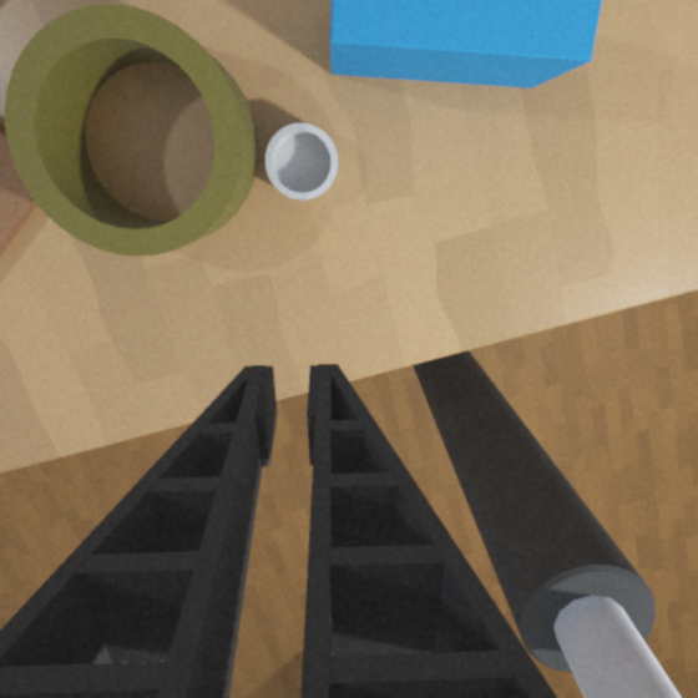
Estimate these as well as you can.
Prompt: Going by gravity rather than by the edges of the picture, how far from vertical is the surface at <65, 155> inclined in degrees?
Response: Around 0 degrees

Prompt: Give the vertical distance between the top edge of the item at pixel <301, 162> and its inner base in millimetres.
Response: Around 14 millimetres

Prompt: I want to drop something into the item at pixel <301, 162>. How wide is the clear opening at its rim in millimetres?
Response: Around 29 millimetres

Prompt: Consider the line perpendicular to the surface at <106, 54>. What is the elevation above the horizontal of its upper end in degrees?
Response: Around 0 degrees

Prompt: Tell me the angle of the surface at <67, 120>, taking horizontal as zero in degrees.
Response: Around 90 degrees

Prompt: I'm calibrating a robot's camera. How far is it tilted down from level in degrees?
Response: Around 72 degrees

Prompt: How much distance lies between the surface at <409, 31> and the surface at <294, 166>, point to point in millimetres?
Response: Around 94 millimetres

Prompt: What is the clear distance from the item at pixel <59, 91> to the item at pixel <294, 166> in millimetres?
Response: Around 6 millimetres

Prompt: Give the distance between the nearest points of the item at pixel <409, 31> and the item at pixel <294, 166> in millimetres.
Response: Around 26 millimetres

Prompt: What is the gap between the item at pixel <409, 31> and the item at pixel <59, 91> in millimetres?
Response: Around 44 millimetres

